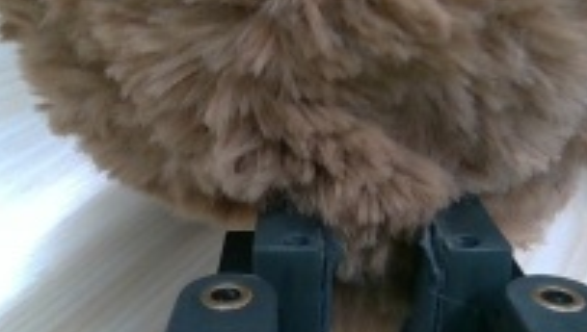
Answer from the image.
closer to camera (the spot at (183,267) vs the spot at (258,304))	spot at (258,304)
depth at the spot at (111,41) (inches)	3
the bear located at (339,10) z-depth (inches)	3
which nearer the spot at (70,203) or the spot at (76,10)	spot at (76,10)
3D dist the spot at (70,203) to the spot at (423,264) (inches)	5
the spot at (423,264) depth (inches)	3
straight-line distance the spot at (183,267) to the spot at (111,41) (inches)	4
